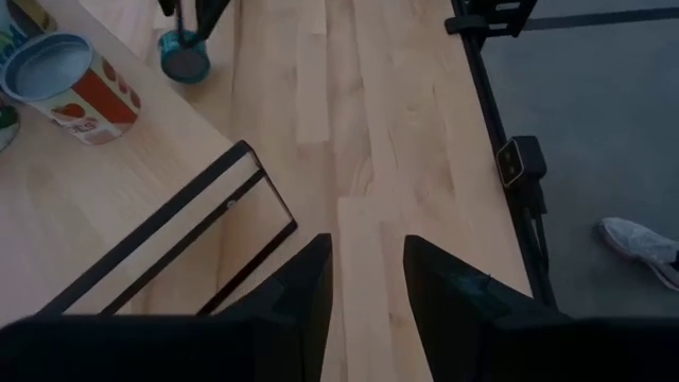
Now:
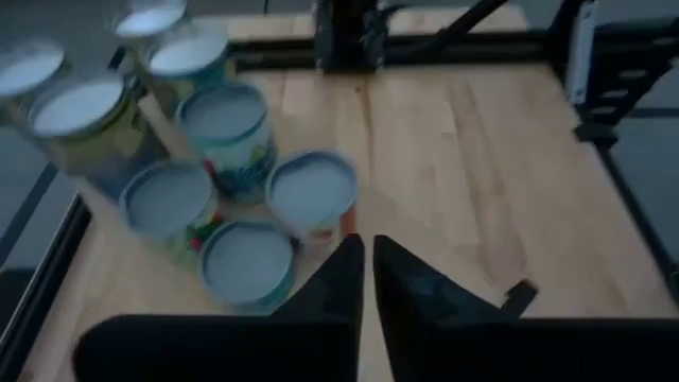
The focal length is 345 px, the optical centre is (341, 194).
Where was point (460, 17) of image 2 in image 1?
out of view
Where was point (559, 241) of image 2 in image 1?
[407, 134]
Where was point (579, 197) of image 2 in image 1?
[437, 91]
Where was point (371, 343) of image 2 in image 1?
[115, 213]
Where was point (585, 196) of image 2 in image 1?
[442, 89]
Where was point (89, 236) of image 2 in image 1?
out of view
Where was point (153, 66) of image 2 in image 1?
out of view
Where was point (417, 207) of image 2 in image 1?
[273, 111]
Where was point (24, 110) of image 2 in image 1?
out of view
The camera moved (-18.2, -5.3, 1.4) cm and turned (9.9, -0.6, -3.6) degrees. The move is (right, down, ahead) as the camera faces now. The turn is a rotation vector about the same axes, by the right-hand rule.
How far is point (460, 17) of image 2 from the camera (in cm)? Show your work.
Match in image 1: out of view, so can't triangulate
Estimated depth ≈ 56.1 cm
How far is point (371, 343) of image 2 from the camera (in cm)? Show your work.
Match in image 1: (115, 213)
Lens distortion: small
Without the rotation = (115, 213) rotated by (-9.9, 0.6, 3.6) degrees = (113, 259)
Parallax in x = 113 − 371 = -258 px
Pixels from centre = 113 − 341 = -228 px
Depth = (focal length × move right − pixels from centre × move ahead) ÷ parallax = (345 × (-18.2) − (-228) × 1.4) ÷ (-258) = (-6279 − (-319.2)) ÷ (-258) = -5959.8 ÷ (-258) = 23.1 cm
